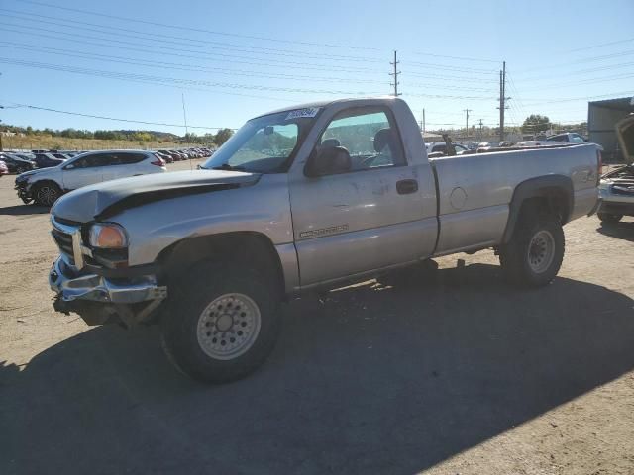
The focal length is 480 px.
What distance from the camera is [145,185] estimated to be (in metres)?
3.43

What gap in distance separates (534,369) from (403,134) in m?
2.24

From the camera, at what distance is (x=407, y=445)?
2715 millimetres

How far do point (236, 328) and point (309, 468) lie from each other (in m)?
1.27

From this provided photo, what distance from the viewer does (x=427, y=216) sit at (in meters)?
4.40

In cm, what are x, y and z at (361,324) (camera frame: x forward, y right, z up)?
(466, 43, -84)

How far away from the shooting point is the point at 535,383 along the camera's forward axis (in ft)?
11.1

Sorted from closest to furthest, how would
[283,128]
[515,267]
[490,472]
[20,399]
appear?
[490,472] → [20,399] → [283,128] → [515,267]

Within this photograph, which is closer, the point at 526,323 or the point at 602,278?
the point at 526,323

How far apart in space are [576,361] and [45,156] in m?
36.2

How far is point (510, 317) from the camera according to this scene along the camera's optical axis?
4656 millimetres

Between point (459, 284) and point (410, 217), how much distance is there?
6.27 ft

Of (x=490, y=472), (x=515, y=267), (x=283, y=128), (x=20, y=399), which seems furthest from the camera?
(x=515, y=267)

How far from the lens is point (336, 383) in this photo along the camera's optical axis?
3.47 meters

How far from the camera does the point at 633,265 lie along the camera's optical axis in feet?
20.6

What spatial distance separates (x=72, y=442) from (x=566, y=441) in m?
2.84

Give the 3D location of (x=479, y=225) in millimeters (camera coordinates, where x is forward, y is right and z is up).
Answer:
(4781, 1615, 123)

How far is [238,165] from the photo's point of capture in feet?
13.8

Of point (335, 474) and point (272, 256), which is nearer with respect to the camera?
point (335, 474)

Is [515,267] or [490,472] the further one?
[515,267]

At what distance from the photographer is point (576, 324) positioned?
14.6 feet

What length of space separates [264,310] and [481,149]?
14.7ft

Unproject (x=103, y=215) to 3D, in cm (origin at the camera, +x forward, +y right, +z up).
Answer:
(317, -140, 15)
